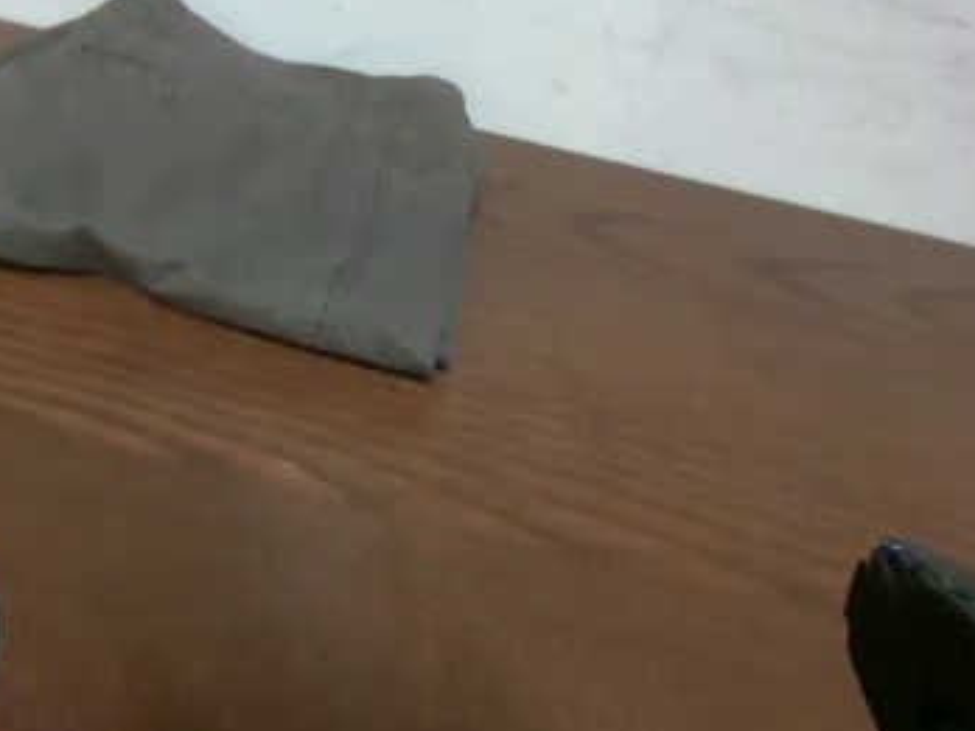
forward reach from the fingertips to the grey garment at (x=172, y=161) = 0.321 m.
the grey garment left-right relation to gripper = Left.
